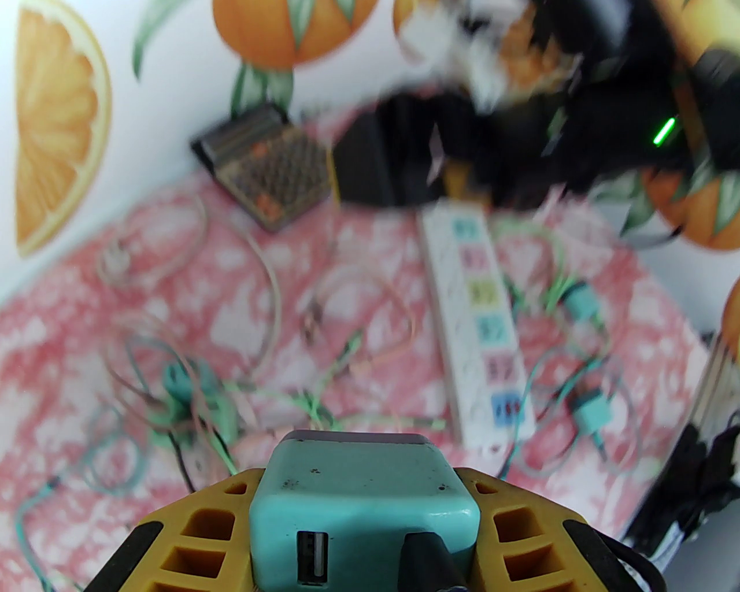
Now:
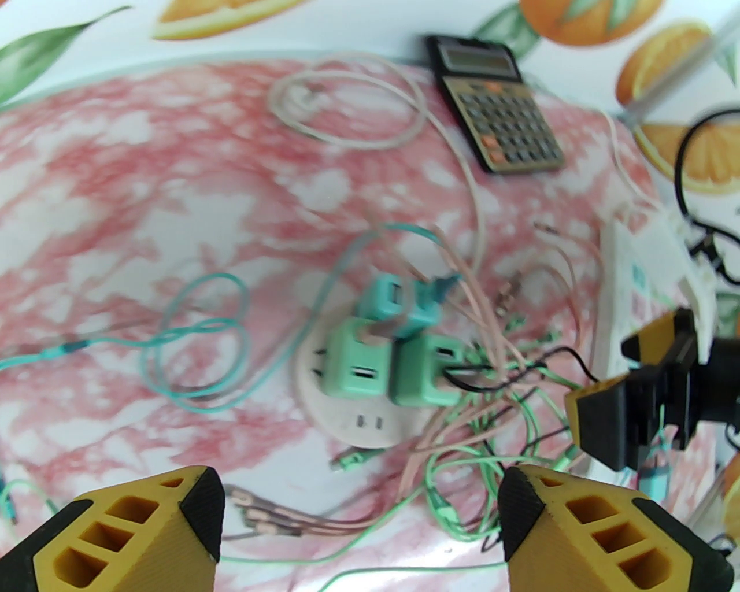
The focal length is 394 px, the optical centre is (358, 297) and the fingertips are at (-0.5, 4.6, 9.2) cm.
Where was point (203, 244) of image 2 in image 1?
[97, 391]
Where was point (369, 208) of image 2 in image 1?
[184, 314]
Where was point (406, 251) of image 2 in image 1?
[216, 335]
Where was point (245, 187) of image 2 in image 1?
[106, 342]
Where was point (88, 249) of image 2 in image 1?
[41, 421]
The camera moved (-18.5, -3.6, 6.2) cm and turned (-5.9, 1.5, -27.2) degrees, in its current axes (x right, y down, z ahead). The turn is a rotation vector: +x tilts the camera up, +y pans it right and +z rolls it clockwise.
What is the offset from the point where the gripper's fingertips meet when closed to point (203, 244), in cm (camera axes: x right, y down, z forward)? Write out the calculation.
Match in image 1: (97, 391)
Lens distortion: too large to triangulate
Estimated depth ≈ 27.0 cm
Right of the camera ≈ -11.4 cm
Down from the camera ≈ -3.9 cm
Offset = (right, down, depth) − fingertips = (-11.4, -3.9, 27.0) − (-0.5, 4.6, 9.2) = (-10.9, -8.5, 17.8) cm
Between the fingers? no
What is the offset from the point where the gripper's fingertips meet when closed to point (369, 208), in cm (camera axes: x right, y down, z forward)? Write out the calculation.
Match in image 1: (184, 314)
Lens distortion: too large to triangulate
Estimated depth ≈ 31.8 cm
Right of the camera ≈ 0.9 cm
Down from the camera ≈ -7.4 cm
Offset = (right, down, depth) − fingertips = (0.9, -7.4, 31.8) − (-0.5, 4.6, 9.2) = (1.4, -12.0, 22.6) cm
Between the fingers? no
